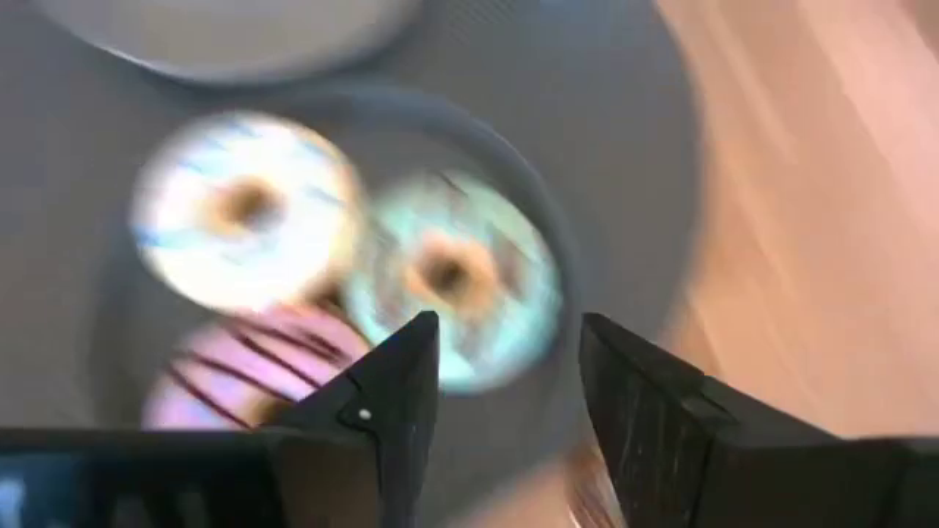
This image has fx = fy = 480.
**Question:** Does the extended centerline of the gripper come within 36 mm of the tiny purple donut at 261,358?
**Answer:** No

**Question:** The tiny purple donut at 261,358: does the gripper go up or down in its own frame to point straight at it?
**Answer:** In the gripper frame, the vertical direction toward the tiny purple donut at 261,358 is down.

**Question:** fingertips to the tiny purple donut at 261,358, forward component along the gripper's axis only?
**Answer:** To be level with the tiny purple donut at 261,358, the gripper must still advance 45 mm.

